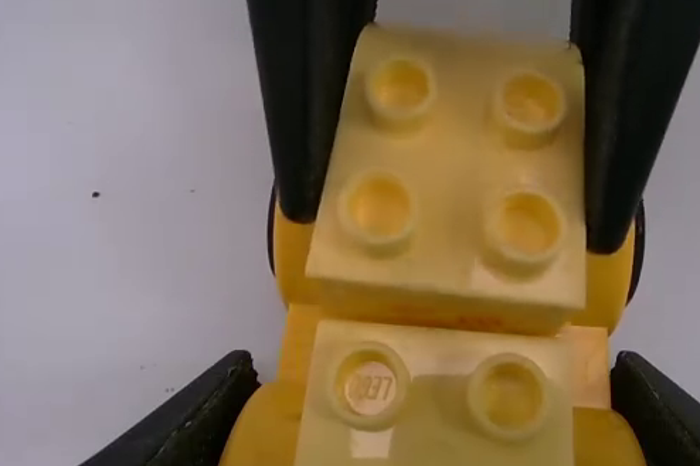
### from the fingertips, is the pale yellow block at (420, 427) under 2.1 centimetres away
nope

